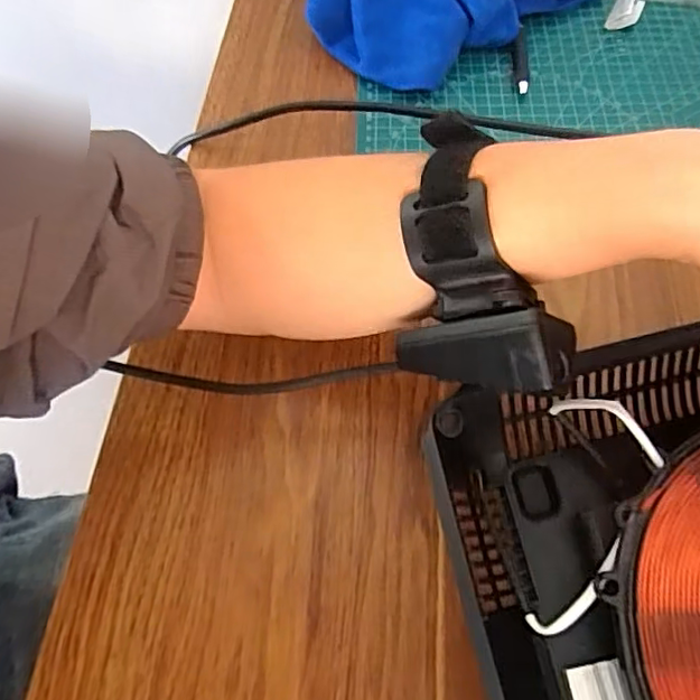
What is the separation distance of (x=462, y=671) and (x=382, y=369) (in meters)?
0.133

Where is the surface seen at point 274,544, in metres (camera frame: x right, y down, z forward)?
(-0.033, 0.087, 0.332)

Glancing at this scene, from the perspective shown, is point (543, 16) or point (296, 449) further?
point (543, 16)

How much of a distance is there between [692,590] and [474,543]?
0.084 m

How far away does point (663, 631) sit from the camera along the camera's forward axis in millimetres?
251

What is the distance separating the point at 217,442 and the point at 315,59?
286mm

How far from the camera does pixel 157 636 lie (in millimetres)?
324

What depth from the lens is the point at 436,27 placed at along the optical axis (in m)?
0.409

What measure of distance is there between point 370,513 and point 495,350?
12.5 centimetres

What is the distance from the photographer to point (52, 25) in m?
0.671

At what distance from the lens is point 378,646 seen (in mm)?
312

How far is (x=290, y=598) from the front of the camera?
324 millimetres

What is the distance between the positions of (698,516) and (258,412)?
21.2 centimetres

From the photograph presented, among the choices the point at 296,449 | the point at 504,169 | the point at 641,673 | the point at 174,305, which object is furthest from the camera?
the point at 296,449

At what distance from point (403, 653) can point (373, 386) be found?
11.9 cm

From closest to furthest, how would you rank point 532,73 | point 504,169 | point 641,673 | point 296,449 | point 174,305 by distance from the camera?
1. point 504,169
2. point 641,673
3. point 174,305
4. point 296,449
5. point 532,73

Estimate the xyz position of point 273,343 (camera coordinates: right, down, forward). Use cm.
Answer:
(-4.1, -0.8, 36.4)

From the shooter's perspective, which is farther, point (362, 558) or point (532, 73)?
point (532, 73)

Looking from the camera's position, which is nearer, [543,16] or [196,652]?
[196,652]

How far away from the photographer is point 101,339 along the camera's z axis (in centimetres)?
26.0

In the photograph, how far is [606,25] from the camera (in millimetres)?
433

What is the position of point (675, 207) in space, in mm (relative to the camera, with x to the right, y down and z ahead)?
(102, -45, 184)

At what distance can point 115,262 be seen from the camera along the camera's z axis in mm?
250
